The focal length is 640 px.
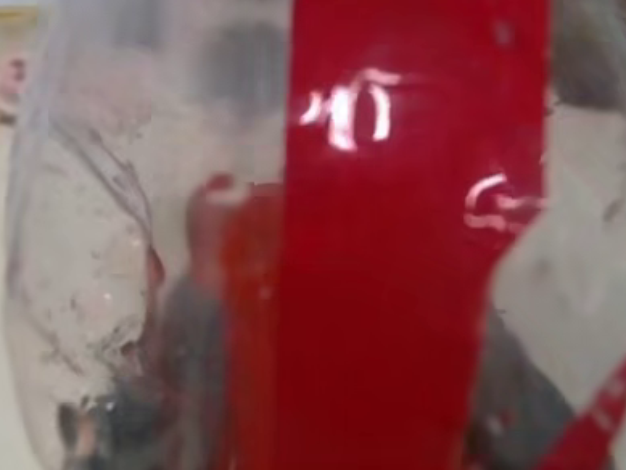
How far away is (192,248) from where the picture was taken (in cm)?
15.1

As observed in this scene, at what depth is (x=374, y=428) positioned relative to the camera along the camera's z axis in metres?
0.067

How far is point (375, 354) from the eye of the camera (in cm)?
8.3

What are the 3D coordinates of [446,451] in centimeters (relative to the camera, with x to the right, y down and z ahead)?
(1.4, 2.2, 6.6)

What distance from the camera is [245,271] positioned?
0.097 m

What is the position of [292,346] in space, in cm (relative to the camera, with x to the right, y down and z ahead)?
(-0.3, 1.4, 7.8)

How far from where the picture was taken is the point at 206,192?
15.9 cm

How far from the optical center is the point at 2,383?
0.895 ft

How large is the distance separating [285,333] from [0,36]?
72.6 centimetres

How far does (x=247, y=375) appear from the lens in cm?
7.1

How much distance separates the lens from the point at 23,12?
72.5 cm

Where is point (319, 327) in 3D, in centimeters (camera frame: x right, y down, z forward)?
(0.1, 1.2, 8.4)

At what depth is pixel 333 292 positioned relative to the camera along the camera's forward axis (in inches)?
3.63
